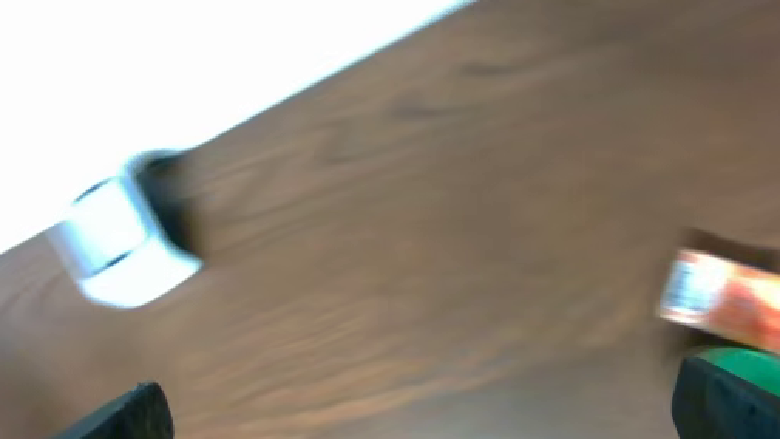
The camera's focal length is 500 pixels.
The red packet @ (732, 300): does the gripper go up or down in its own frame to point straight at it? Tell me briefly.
It's down in the gripper's frame.

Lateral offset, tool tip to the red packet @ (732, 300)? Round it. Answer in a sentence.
Laterally, the red packet @ (732, 300) lies away from the gripper tips by 23 cm right.

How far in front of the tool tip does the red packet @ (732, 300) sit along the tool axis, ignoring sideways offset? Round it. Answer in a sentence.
The approach-axis offset between the TCP and the red packet @ (732, 300) is 23 cm.

